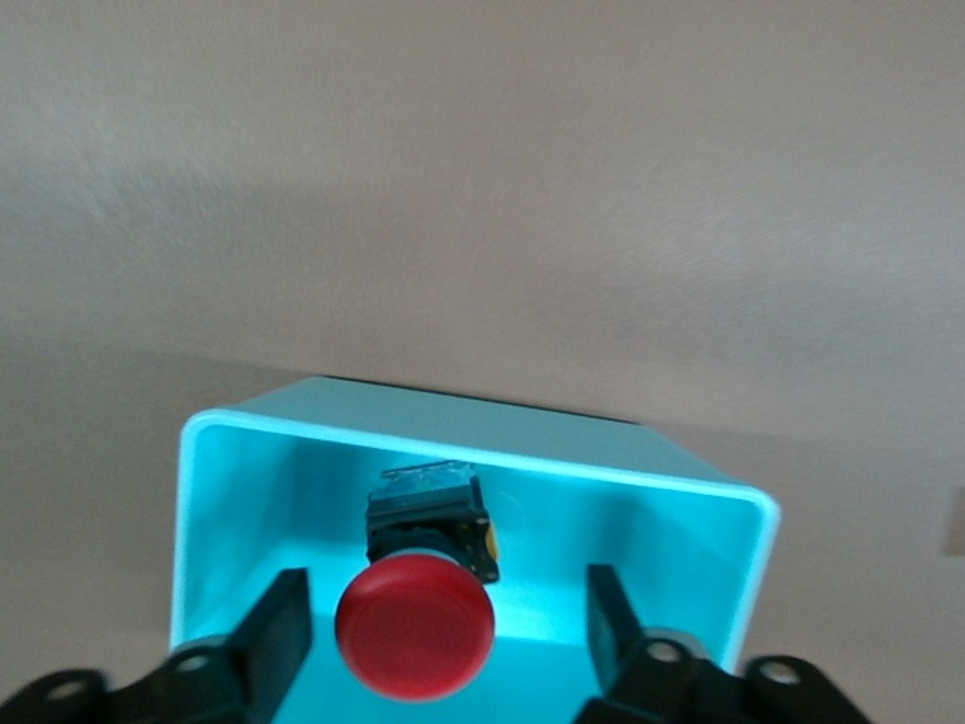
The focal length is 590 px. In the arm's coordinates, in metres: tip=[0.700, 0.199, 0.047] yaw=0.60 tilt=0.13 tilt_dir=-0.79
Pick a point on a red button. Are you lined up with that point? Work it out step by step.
Red button: pixel (413, 625)
Where the gripper would land: (450, 589)
Offset right in the picture ≈ -0.008 m
Offset up in the picture ≈ 0.002 m
Picture right, in the arm's axes = (cos(yaw), sin(yaw)) = (cos(0.60), sin(0.60)) = (0.825, 0.565)
Picture up, in the arm's axes = (-sin(yaw), cos(yaw)) = (-0.565, 0.825)
Move = offset right × picture right + offset up × picture up = -0.008 × (0.825, 0.565) + 0.002 × (-0.565, 0.825) = (-0.008, -0.003) m
Goal = tip + move = (0.700, 0.199) + (-0.008, -0.003) = (0.692, 0.196) m
Distance to move = √((-0.008)² + (-0.003)²) = 0.009 m
Lined up (within 0.02 m)? 0.009 < 0.02, so yes
